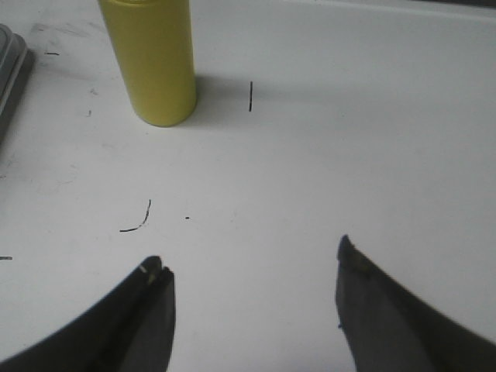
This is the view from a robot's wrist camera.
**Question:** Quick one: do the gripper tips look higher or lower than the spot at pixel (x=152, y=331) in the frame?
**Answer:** Higher

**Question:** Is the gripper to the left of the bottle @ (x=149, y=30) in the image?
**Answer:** No

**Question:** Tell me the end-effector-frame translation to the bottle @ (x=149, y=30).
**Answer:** 0.071 m to the left, 0.072 m up, 0.185 m forward

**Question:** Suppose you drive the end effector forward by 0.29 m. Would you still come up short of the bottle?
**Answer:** No

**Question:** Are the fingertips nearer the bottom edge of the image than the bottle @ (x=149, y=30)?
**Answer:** Yes

